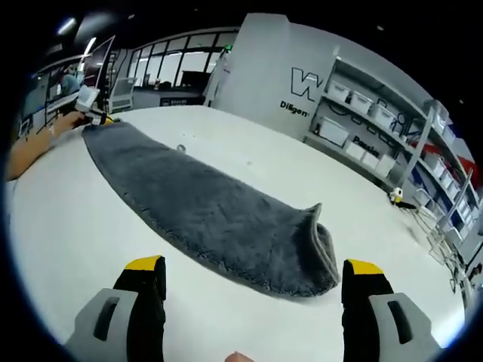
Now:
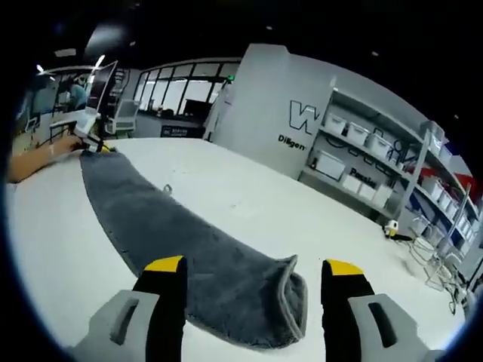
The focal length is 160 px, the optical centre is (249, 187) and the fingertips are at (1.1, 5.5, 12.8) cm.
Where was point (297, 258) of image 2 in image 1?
[320, 207]
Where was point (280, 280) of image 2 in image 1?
[310, 225]
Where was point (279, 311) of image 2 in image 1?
[316, 254]
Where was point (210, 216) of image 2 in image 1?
[229, 171]
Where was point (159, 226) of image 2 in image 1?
[178, 182]
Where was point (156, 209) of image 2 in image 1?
[172, 167]
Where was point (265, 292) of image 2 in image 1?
[297, 239]
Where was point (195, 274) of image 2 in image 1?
[225, 224]
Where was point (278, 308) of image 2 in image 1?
[314, 251]
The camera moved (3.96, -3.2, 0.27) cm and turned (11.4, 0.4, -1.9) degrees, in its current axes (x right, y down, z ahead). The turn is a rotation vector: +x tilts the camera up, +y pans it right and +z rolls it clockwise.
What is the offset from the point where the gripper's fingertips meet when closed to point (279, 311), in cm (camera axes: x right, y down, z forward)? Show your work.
In image 1: (316, 254)
Lens distortion: significant, but it mostly cancels in the depth
Without the rotation = (316, 254) rotated by (-11.4, -0.4, 1.9) degrees = (319, 298)
Disparity in x = 319 − 279 = 40 px
Pixels from centre = 319 − 249 = 70 px
Depth = (focal length × move right − pixels from centre × move ahead) / disparity = (160 × 3.96 − 70 × 0.27) / 40 = (633.6 − 18.9) / 40 = 614.7 / 40 = 15.4 cm
Right of the camera ≈ 3.8 cm
Down from the camera ≈ 15.5 cm
From the fingertips = (right, down, depth) − fingertips = (3.8, 15.5, 15.4) − (1.1, 5.5, 12.8) = (2.7, 10.0, 2.6) cm
Between the fingers? no
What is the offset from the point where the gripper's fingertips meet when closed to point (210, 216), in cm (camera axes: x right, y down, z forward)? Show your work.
In image 1: (229, 171)
Lens distortion: too large to triangulate
Estimated depth ≈ 34.2 cm
Right of the camera ≈ -8.7 cm
Down from the camera ≈ 6.3 cm
From the fingertips = (right, down, depth) − fingertips = (-8.7, 6.3, 34.2) − (1.1, 5.5, 12.8) = (-9.8, 0.8, 21.4) cm
Between the fingers? no
